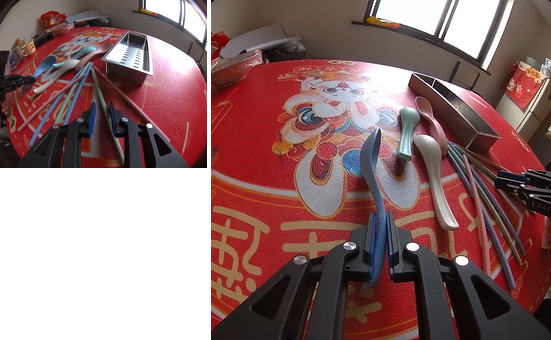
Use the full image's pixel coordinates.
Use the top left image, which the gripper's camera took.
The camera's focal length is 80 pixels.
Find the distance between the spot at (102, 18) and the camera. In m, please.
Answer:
About 0.807 meters.
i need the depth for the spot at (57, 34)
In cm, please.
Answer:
About 46.0 centimeters.
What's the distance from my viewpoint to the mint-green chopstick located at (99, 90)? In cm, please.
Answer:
About 14.7 centimeters.
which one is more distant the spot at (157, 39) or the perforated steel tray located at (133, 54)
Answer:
The spot at (157, 39).
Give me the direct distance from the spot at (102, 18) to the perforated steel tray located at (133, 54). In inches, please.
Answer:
About 39.8 inches.
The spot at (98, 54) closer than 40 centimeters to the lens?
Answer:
Yes.
